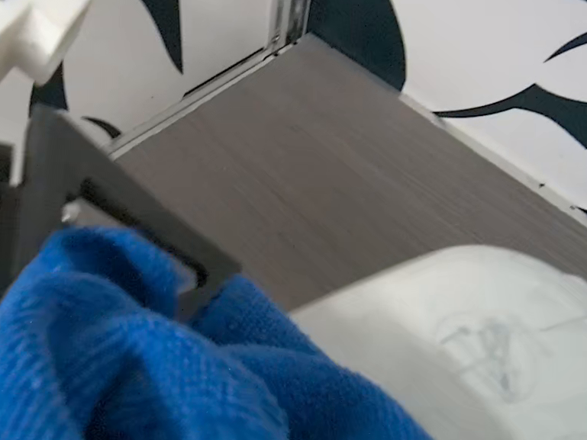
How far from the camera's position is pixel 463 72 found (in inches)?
20.29

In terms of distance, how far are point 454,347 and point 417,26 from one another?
433 mm

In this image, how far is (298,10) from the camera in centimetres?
58.1

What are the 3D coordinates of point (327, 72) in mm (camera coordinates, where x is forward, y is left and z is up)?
(563, -27, 142)

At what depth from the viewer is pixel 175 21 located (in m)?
0.494

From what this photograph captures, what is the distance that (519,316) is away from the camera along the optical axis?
148mm

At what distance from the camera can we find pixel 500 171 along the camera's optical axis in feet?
1.637

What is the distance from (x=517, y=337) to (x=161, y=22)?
43.5 cm

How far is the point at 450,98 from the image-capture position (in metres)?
0.536

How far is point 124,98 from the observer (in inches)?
19.77

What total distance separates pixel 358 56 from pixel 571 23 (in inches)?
7.64

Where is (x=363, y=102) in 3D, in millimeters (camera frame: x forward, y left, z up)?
(542, -61, 107)

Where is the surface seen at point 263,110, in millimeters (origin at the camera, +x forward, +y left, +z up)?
(521, 35, 101)

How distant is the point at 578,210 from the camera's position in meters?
0.514

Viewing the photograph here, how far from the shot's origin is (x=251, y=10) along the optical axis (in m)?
0.561
